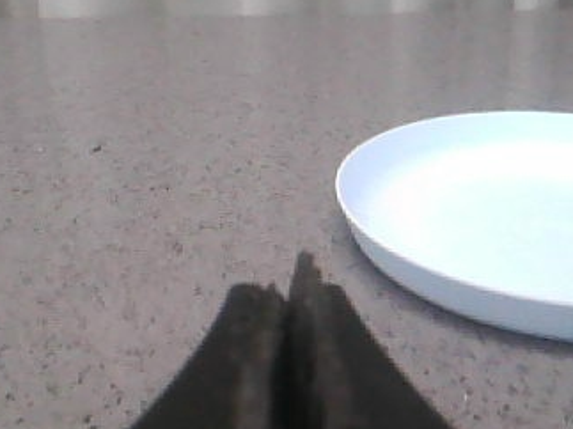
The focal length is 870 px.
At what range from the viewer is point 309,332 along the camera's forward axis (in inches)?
4.15

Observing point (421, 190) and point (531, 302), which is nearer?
point (531, 302)

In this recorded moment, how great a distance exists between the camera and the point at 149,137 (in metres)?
0.470

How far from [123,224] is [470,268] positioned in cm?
14.7

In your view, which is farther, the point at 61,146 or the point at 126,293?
the point at 61,146

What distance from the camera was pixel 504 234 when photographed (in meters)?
0.362

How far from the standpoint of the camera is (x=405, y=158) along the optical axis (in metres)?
0.412

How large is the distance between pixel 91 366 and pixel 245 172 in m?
0.162

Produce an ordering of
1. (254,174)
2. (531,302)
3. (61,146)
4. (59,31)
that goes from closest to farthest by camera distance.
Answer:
(531,302) < (254,174) < (61,146) < (59,31)

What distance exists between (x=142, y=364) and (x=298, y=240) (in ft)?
0.326

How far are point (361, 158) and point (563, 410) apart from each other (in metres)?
0.160

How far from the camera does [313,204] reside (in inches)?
15.42

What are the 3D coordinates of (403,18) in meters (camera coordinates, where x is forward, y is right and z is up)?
(0.723, 0.099, 0.165)

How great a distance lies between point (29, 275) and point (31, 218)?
0.051 m

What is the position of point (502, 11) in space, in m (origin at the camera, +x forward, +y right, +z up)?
(0.745, 0.188, 0.176)

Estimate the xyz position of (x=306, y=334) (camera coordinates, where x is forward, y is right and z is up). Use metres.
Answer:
(0.107, 0.002, -0.014)

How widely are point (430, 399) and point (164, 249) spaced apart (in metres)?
0.134

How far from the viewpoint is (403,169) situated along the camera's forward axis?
1.340ft

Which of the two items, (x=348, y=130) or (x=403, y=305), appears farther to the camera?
(x=348, y=130)

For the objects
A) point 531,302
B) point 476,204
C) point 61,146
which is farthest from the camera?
point 61,146

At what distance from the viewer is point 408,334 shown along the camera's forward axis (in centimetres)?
29.7

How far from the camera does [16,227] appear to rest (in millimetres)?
372

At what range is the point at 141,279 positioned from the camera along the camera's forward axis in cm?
33.2
